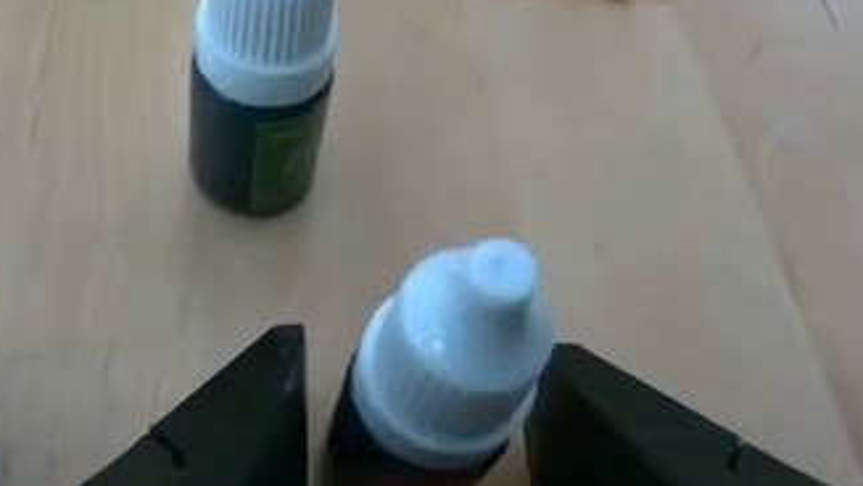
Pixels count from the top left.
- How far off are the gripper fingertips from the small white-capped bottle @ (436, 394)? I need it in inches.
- 1.4 inches
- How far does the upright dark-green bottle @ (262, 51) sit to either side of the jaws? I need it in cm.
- left 2.0 centimetres
